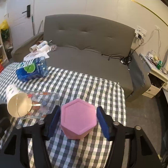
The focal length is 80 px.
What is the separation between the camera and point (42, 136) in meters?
0.052

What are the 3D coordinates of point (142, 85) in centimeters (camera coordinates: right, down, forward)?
(46.8, 0.9, 50.9)

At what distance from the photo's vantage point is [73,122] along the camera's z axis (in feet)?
0.302

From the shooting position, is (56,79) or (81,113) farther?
(56,79)

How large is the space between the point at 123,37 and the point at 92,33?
1.159 ft

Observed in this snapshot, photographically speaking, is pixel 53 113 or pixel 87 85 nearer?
pixel 53 113

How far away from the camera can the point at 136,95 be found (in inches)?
24.19

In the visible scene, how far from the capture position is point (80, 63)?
0.710m

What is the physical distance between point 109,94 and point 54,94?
17.1 cm

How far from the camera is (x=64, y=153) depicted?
122 mm

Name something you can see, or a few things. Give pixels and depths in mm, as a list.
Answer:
- pink hexagonal cup (78, 118): 96 mm

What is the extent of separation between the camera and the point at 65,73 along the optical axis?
28.4 centimetres

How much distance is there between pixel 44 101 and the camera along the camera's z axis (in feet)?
0.467

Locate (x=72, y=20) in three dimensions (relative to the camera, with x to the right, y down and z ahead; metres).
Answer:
(-0.118, -0.756, 0.716)

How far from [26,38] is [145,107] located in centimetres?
230.3

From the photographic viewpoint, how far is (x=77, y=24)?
0.746 metres

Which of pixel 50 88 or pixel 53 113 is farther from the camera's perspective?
pixel 50 88

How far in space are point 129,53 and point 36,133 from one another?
1.063m
